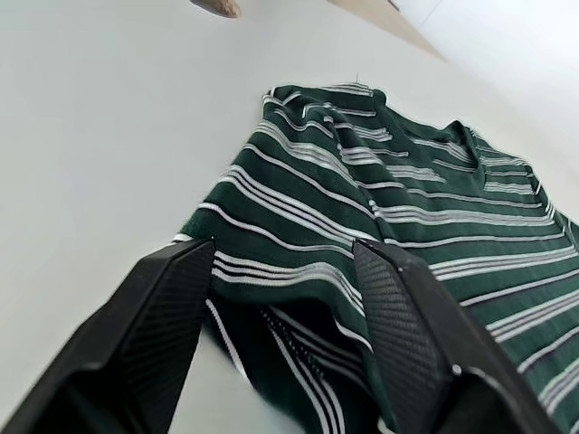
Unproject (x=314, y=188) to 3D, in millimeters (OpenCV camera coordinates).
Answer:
(12, -23, 148)

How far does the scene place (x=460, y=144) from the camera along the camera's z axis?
0.281 meters

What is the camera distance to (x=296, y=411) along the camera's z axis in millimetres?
92

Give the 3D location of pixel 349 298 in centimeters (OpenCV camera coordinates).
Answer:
(2.5, 2.9, 11.6)

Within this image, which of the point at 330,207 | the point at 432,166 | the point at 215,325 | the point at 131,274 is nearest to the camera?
the point at 131,274

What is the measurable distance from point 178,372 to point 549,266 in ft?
0.960

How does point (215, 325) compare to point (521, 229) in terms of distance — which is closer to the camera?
point (215, 325)

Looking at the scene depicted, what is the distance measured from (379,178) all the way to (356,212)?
41mm

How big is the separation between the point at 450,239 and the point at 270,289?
0.136 metres

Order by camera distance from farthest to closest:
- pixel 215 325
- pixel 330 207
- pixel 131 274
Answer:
pixel 330 207
pixel 215 325
pixel 131 274

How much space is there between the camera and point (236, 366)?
9.0 cm

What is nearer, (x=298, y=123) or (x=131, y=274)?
(x=131, y=274)

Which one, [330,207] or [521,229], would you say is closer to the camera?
[330,207]

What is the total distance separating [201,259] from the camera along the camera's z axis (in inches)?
3.37

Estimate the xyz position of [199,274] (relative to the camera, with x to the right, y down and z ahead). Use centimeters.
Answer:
(-2.8, 1.3, 8.4)

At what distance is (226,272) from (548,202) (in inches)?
14.50

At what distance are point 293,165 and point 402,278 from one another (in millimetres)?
100

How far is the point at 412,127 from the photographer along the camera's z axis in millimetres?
249

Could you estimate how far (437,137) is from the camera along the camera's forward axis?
26.3 centimetres

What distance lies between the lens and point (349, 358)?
0.107 metres

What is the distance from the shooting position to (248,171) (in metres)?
0.132

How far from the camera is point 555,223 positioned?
0.289m

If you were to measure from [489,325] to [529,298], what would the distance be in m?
0.060
